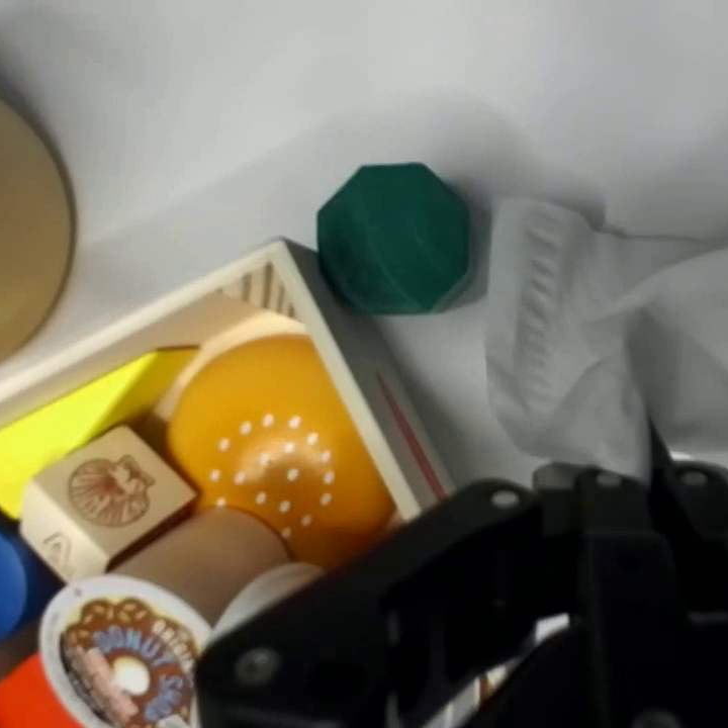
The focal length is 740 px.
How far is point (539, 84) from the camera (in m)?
0.213
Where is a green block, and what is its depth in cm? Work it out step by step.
Pixel: (394, 238)
Endpoints: (316, 244), (474, 235)
Apparent size = √((474 - 316)² + (244 - 235)²) = 158 px
Real size ≈ 3.8 cm
Distance from the camera = focal length × real size / apparent size = 740 × 3.8 / 158 = 17.8 cm
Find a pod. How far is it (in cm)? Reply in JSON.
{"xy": [125, 652], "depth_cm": 16.4}
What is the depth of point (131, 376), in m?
0.196
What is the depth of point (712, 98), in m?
0.211
